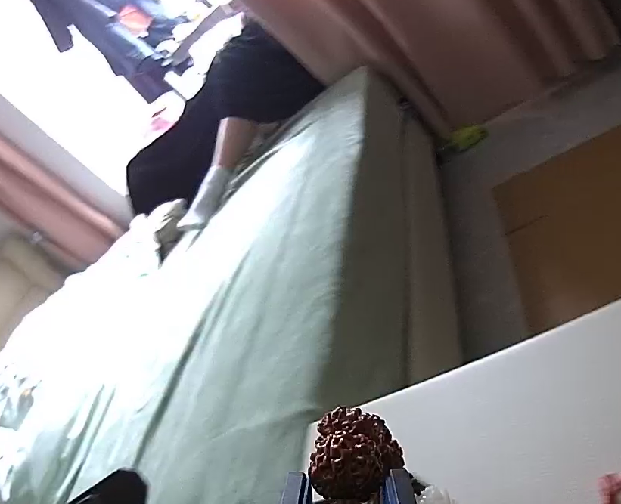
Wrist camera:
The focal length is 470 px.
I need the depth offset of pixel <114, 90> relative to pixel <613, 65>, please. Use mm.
848 mm more distance.

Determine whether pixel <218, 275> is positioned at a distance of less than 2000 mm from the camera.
Yes

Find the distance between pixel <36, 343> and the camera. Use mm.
That's 1168 mm.

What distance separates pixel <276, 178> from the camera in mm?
1140 mm or so.

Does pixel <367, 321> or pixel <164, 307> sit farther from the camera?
Pixel <164, 307>, by depth.

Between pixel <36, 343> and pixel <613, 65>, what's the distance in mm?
Around 2010 mm, point to point.

